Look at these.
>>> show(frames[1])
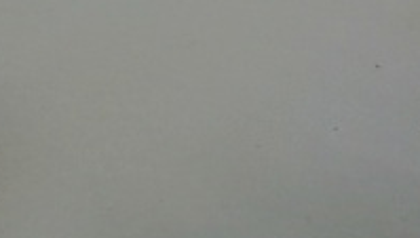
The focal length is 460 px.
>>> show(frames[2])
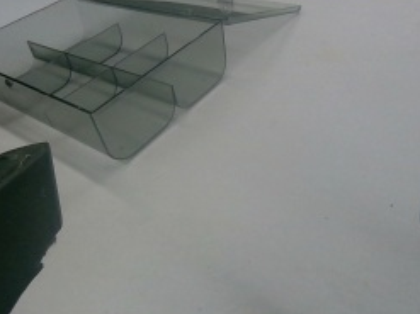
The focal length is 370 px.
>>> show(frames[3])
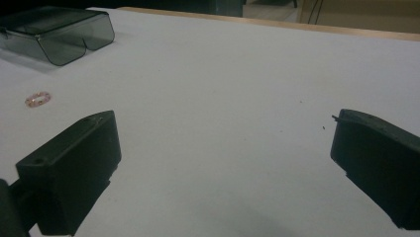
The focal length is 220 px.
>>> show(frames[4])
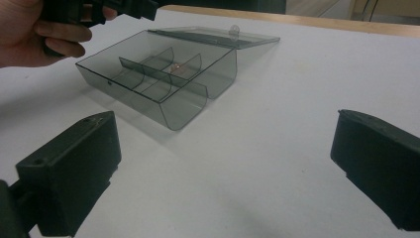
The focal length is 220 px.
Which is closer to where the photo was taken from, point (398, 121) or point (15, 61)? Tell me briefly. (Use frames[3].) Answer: Looks like point (398, 121).
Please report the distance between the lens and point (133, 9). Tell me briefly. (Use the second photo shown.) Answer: Roughly 311 millimetres from the viewpoint.
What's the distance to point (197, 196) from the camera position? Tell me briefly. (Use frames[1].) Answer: Point (197, 196) sits about 164 millimetres away.
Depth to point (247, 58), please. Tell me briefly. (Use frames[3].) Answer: Estimated at 299 millimetres.
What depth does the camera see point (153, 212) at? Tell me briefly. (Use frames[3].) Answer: Approximately 136 millimetres.
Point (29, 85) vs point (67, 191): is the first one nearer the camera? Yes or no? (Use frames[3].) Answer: no
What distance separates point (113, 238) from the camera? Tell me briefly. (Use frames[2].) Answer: Depth: 190 millimetres.
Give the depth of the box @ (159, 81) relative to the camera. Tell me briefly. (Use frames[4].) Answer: The depth is 290 millimetres.
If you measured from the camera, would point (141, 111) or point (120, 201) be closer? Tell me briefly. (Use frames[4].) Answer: Closer: point (120, 201)
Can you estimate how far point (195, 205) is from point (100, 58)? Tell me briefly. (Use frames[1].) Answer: Best guess: 106 millimetres.
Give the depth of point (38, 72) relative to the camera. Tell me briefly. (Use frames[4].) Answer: 394 millimetres from the camera.
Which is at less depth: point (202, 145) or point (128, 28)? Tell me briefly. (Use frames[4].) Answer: It looks like point (202, 145) is nearer.
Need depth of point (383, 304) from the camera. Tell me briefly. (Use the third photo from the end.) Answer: Around 146 millimetres.
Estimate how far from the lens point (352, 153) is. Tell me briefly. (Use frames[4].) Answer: Close to 79 millimetres.
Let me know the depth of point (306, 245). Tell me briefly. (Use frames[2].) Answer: About 171 millimetres from the camera.
